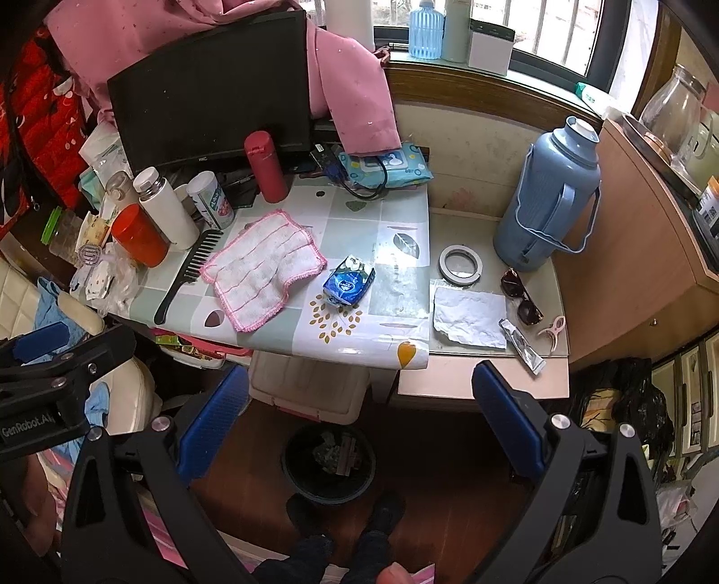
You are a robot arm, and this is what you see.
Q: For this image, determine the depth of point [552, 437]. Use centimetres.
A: 6.1 centimetres
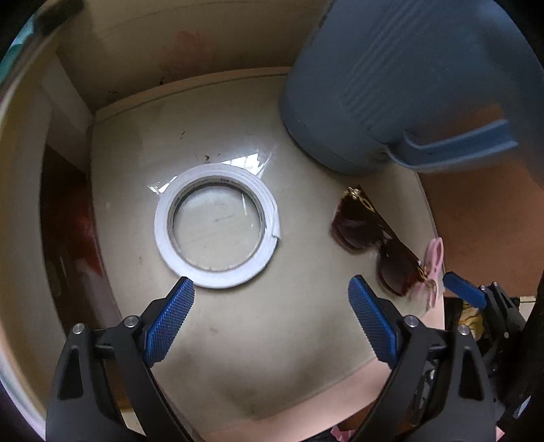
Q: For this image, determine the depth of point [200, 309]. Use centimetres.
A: 17.5 centimetres
